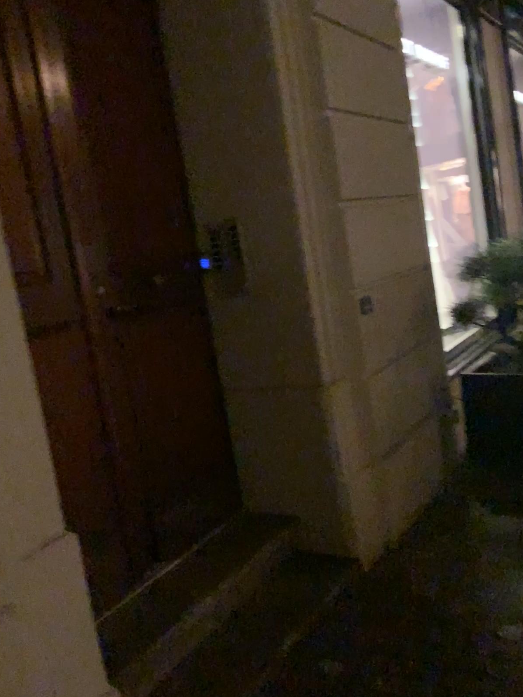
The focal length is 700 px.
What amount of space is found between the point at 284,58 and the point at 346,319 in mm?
1081

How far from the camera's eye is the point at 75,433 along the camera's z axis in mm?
2366

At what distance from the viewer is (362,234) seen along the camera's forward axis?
3070 mm

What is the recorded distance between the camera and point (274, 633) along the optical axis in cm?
246

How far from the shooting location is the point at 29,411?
1.56 meters

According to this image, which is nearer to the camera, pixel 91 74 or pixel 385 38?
pixel 91 74

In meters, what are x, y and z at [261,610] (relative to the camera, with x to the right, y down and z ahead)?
(0.00, 0.96, 2.60)

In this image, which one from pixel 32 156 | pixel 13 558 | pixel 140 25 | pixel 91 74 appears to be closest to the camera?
pixel 13 558

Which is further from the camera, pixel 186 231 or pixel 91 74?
pixel 186 231

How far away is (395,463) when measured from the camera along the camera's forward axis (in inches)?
125

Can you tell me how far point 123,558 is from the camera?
8.22ft

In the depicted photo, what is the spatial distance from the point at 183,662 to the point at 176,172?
1.89 metres

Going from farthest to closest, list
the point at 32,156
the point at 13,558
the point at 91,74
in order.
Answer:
the point at 91,74
the point at 32,156
the point at 13,558

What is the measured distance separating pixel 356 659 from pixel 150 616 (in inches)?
27.4

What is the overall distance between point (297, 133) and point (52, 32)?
0.98 m

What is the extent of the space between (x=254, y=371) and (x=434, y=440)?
1164mm

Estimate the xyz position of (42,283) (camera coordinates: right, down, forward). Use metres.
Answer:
(-0.73, -0.22, 2.28)

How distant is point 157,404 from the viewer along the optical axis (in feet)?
8.95

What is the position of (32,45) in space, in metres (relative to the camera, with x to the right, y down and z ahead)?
(-0.77, -1.03, 2.30)

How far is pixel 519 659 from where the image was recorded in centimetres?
218

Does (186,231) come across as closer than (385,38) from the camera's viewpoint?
Yes

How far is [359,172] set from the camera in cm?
307

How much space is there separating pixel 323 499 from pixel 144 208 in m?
1.41
